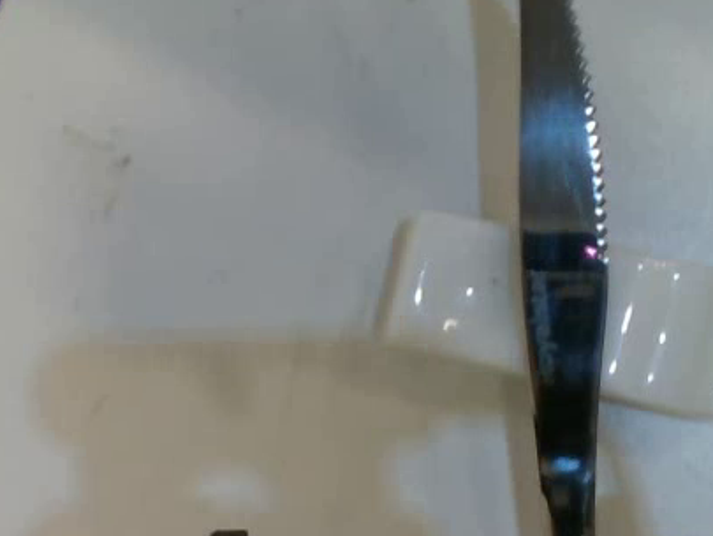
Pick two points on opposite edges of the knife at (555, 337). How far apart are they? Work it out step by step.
Physical size ≈ 1.6 cm
Edge pixels: (526, 339), (602, 336)
Size in the image = √((602 - 526)² + (339 - 336)²) = 76 px
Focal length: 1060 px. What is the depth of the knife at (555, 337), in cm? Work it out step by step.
Distance = focal length · physical size / size in the image = 1060 · 1.6 / 76 = 22.3 cm
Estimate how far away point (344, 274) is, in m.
0.255
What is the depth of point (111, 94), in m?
0.266
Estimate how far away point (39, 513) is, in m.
0.266
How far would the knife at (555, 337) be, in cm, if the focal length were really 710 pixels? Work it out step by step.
Distance = focal length · physical size / size in the image = 710 · 1.6 / 76 = 14.9 cm
